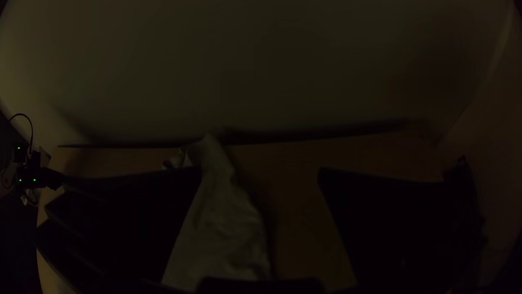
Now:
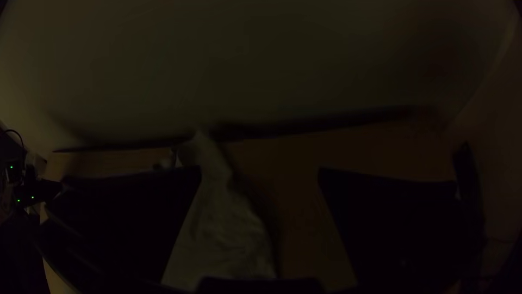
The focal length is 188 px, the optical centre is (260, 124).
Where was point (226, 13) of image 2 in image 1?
[238, 34]
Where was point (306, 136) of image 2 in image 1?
[301, 141]
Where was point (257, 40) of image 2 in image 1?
[262, 57]
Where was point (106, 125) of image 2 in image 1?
[119, 123]
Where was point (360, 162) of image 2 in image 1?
[348, 165]
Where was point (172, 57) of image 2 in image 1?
[190, 66]
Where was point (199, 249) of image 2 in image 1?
[201, 237]
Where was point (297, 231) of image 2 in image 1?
[290, 223]
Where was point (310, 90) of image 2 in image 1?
[305, 101]
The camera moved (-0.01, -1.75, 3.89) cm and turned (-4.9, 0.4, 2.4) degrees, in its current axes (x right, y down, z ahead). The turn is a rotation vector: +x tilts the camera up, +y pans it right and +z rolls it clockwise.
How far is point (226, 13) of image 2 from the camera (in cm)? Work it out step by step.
Match in image 1: (238, 34)
Lens distortion: too large to triangulate
Estimated depth ≈ 14.3 cm
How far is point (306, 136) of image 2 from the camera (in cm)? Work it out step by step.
Match in image 1: (301, 141)
Lens distortion: small
With the camera's turn undone = (301, 141) rotated by (4.9, -0.4, -2.4) degrees = (300, 123)
Disparity in y = 123 − 136 = -13 px
Pixels from centre = 123 − 124 = -1 px
Depth = (focal length × move down − pixels from centre × move ahead) / disparity = (188 × (-1.75) − (-1) × 3.89) / (-13) = (-329 − (-3.89)) / (-13) = -325.11 / (-13) = 25.0 cm
